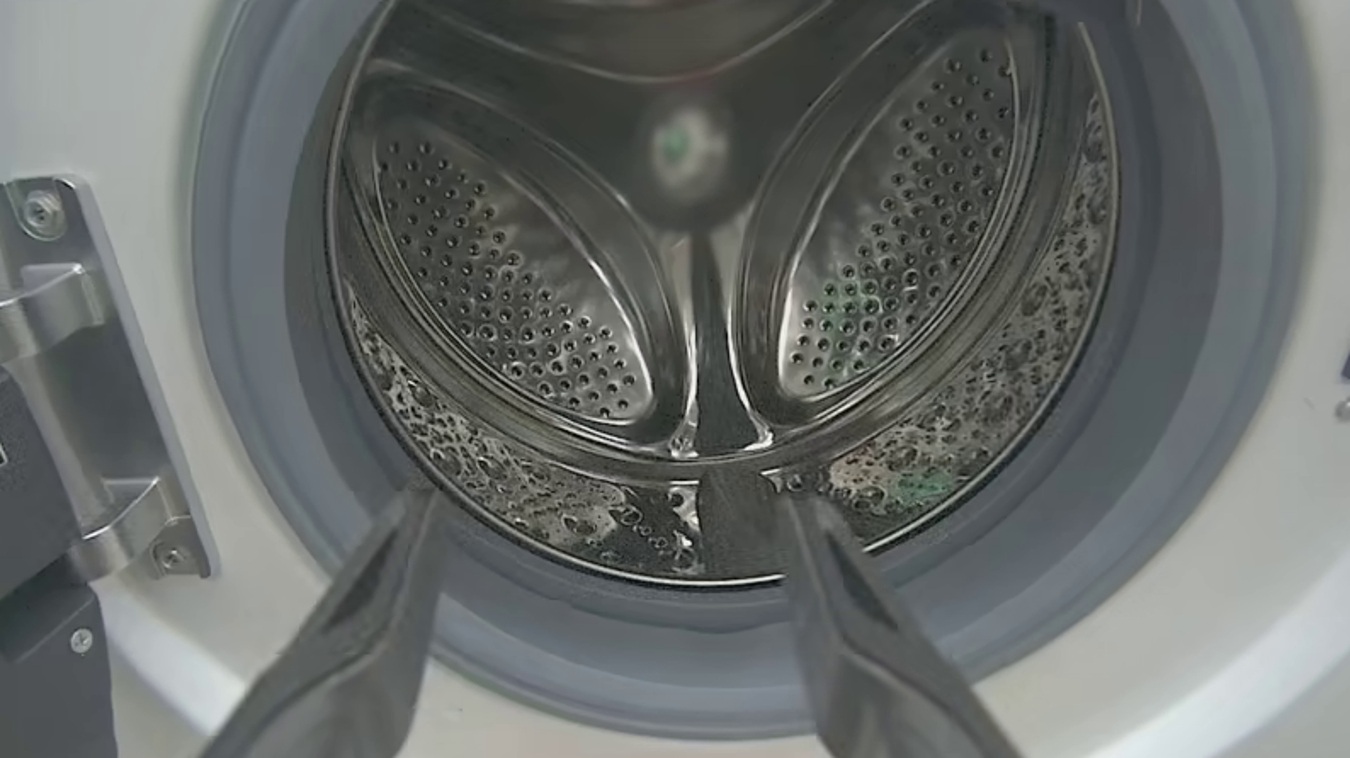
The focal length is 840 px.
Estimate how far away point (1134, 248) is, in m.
0.26
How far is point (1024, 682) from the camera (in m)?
0.32
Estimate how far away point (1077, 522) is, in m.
0.29
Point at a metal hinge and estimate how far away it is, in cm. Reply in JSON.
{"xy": [80, 381], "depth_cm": 26.6}
